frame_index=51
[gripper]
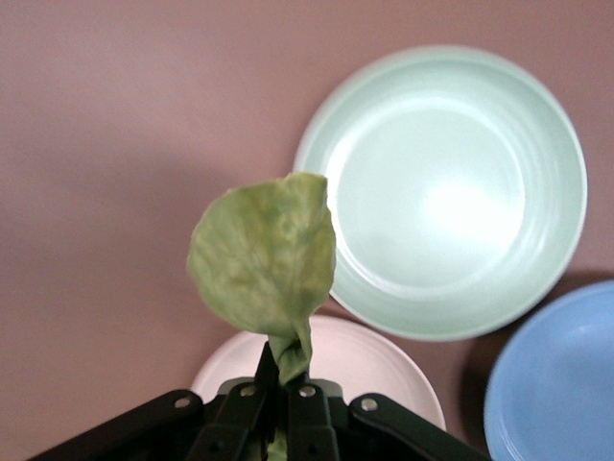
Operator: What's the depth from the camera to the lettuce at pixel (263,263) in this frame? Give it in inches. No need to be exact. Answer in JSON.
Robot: {"value_in": 5}
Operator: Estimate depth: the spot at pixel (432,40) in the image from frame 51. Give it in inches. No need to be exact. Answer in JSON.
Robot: {"value_in": 11}
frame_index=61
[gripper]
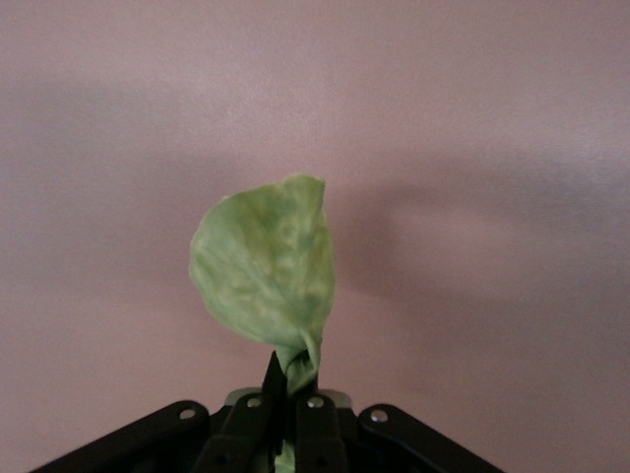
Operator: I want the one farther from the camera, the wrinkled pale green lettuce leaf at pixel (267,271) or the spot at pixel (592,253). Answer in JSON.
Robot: {"value": "spot at pixel (592,253)"}
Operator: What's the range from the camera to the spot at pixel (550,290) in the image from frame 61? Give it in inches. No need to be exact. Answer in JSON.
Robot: {"value_in": 9}
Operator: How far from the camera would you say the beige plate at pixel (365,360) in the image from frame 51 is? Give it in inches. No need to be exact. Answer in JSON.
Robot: {"value_in": 11}
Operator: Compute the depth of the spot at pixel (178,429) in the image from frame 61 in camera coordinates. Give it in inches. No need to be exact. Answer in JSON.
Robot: {"value_in": 4}
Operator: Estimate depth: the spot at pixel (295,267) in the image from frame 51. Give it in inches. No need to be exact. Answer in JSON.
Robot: {"value_in": 5}
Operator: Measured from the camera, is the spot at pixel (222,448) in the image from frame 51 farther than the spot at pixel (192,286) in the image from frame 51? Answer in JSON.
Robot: {"value": false}
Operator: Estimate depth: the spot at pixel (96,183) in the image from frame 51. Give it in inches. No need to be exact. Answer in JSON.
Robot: {"value_in": 12}
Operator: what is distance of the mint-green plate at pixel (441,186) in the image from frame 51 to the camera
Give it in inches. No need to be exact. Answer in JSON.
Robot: {"value_in": 11}
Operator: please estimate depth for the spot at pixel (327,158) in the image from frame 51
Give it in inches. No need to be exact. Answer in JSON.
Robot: {"value_in": 10}
